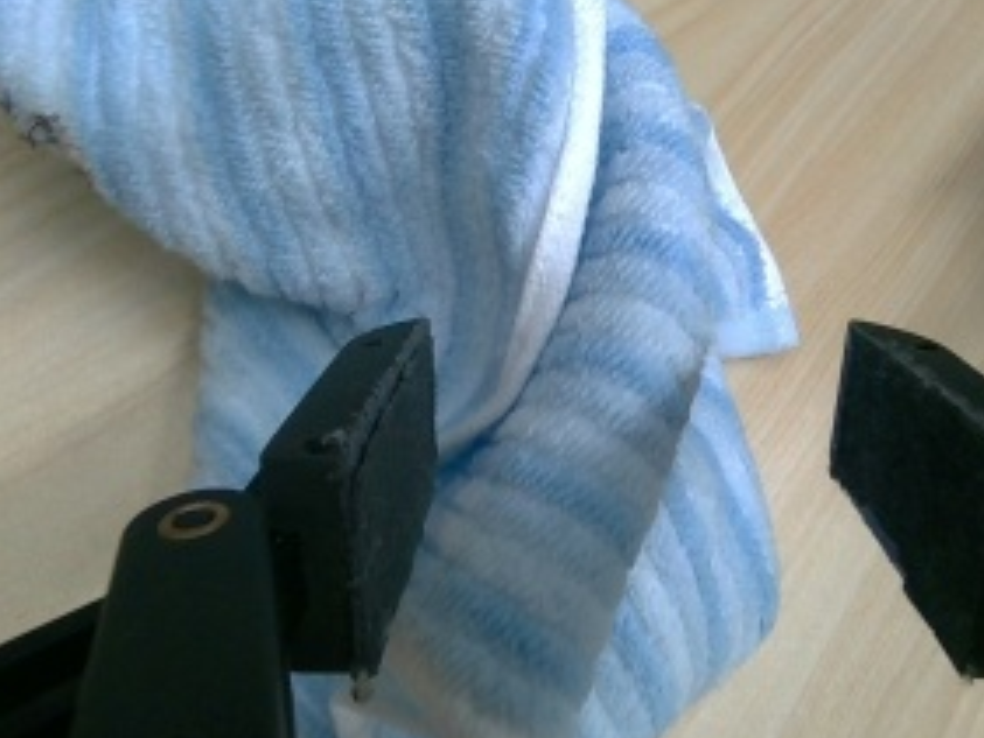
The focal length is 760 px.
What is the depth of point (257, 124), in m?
0.124
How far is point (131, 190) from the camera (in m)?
0.124
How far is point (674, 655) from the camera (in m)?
0.138
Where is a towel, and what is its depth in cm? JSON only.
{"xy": [351, 138], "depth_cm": 12.7}
